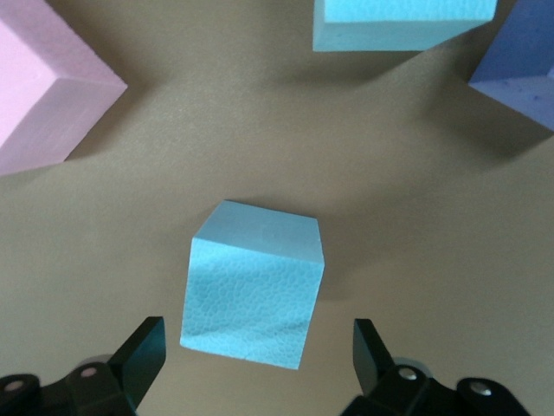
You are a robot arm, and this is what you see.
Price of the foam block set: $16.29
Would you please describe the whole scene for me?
Several foam-like blocks in light blue, pink and darker blue rest on a plain beige-grey surface, casting soft shadows. Two black gripper fingers reach in from the bottom edge, with a light blue block just ahead of them. The other blocks are partly cut off by the edges of the view.
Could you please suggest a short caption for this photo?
Gripper above pastel foam blocks
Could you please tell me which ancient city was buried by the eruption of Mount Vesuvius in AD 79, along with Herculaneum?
Pompeii
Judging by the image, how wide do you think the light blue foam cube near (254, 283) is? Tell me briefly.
Around 6.0 cm, I'd say.
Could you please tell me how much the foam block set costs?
The foam block set costs $16.29.
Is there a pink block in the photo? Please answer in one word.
Yes
